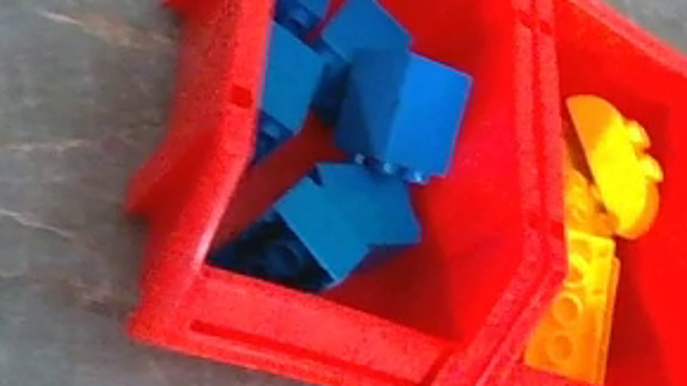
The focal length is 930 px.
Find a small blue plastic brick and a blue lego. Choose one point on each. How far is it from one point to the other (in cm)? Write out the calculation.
Small blue plastic brick: at (403, 105), depth: about 32.7 cm
Blue lego: at (292, 69), depth: about 33.3 cm
Gap in the image plane: about 4.2 cm
Depth gap = 33.3 - 32.7 = 0.6 cm
Straight-line distance = sqrt(gap in the image plane^2 + depth gap^2) = sqrt(4.2^2 + 0.6^2) = 4.2 cm
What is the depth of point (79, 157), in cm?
31.1
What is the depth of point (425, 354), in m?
0.32
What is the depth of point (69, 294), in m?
0.29
